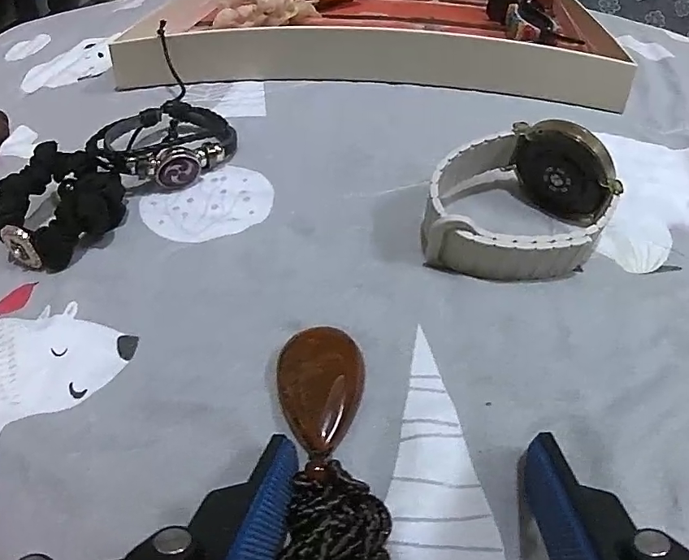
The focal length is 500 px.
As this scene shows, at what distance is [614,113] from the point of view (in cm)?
26.6

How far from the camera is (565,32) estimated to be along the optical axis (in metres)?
0.380

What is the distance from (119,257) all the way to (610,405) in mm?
181

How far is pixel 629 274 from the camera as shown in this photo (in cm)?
16.7

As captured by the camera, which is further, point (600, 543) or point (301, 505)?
point (301, 505)

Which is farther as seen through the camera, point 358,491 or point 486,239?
point 486,239

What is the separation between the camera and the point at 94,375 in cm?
14.5

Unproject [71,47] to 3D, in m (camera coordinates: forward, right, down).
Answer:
(0.394, -0.268, -0.225)

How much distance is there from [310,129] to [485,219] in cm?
10.4

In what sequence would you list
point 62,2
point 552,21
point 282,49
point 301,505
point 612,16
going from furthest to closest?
point 62,2 > point 612,16 > point 552,21 > point 282,49 > point 301,505

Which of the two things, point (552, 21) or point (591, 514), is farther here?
point (552, 21)

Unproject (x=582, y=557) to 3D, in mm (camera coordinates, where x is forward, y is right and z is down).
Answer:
(67, 39, 46)

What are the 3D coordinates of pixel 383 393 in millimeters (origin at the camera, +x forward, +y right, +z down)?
(137, 11, 32)

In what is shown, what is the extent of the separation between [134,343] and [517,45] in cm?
24.4

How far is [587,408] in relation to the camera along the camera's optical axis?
0.424 feet

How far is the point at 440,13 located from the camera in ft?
1.296

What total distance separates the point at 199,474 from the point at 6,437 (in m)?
0.071

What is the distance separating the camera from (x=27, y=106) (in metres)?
0.309

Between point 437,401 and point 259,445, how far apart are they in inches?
1.98

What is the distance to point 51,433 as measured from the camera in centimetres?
12.9

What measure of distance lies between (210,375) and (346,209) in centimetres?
8.7

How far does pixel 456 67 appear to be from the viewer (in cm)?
26.9

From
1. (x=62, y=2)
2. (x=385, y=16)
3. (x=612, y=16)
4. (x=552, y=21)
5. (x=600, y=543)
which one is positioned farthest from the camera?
(x=62, y=2)
